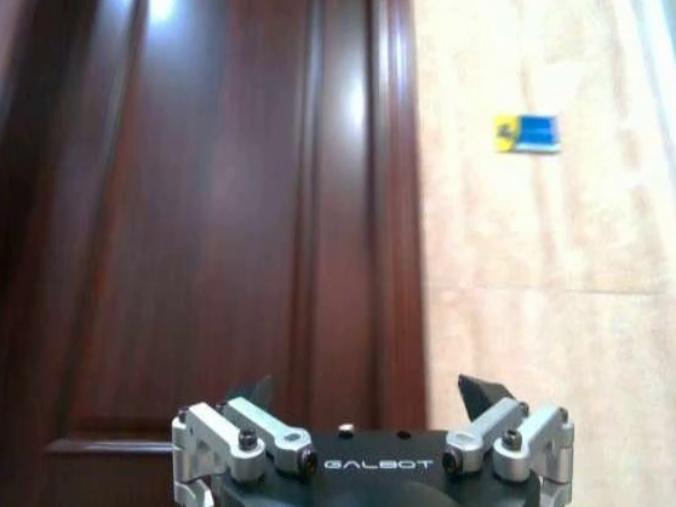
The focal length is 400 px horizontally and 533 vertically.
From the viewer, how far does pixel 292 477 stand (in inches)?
4.66

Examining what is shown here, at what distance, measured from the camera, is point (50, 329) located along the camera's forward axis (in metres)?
0.71

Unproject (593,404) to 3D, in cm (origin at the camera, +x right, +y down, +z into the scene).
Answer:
(39.9, 17.7, 60.6)

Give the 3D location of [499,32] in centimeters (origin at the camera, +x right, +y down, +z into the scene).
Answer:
(32.9, -33.7, 79.6)

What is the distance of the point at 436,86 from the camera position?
74.3cm

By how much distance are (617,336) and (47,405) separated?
3.157 feet

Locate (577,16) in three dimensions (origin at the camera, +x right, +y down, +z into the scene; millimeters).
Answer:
(512, -380, 835)

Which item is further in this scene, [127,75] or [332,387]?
[127,75]

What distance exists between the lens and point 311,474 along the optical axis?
0.384ft

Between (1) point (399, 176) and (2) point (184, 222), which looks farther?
(2) point (184, 222)

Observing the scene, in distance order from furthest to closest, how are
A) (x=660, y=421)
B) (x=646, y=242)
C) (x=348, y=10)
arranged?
(x=348, y=10), (x=646, y=242), (x=660, y=421)

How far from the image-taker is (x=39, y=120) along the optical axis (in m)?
0.79

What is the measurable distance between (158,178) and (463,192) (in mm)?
584

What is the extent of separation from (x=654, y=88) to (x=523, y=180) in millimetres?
352

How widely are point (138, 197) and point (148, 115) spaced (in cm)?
14.3

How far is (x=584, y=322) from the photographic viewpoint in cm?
64.1

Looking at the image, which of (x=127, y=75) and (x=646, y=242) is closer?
(x=646, y=242)

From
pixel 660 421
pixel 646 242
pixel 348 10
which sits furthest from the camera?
pixel 348 10

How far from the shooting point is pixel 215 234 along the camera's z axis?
744 mm

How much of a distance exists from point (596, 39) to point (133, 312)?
3.305 feet

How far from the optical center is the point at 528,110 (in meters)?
0.75

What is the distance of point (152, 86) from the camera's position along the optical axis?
84.8 cm

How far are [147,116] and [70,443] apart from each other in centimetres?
48.2
